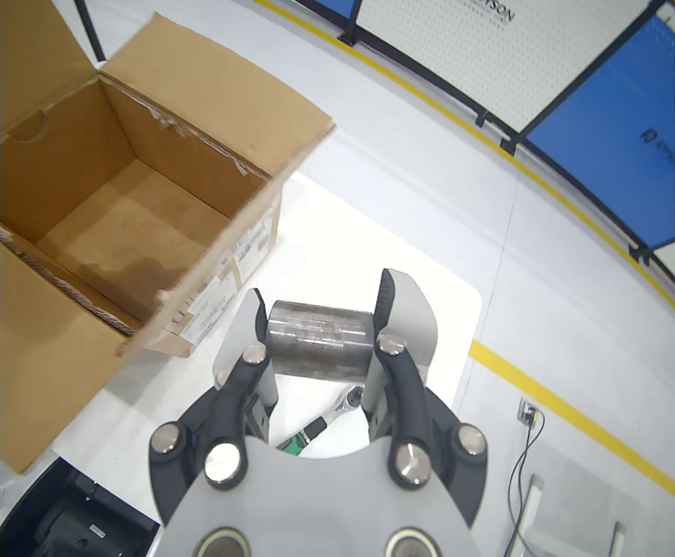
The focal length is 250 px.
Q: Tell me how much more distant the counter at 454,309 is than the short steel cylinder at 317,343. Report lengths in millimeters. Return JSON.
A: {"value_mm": 397}
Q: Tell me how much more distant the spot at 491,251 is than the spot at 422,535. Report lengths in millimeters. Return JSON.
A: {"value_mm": 1416}
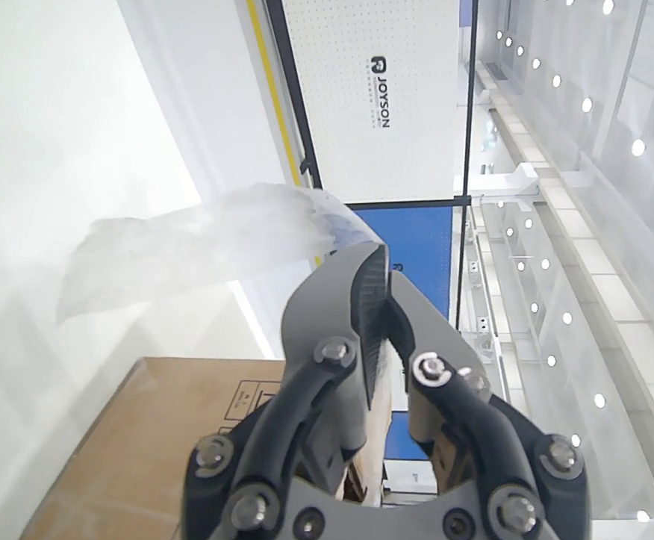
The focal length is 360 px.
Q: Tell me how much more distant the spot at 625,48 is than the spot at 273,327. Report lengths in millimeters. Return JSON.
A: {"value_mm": 1667}
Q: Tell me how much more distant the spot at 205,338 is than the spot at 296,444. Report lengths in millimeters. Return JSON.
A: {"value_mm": 349}
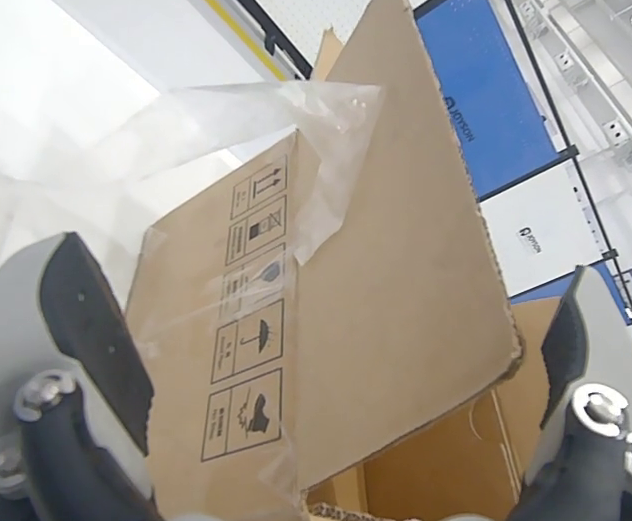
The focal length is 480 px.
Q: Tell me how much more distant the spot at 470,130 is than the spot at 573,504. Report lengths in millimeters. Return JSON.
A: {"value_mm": 2773}
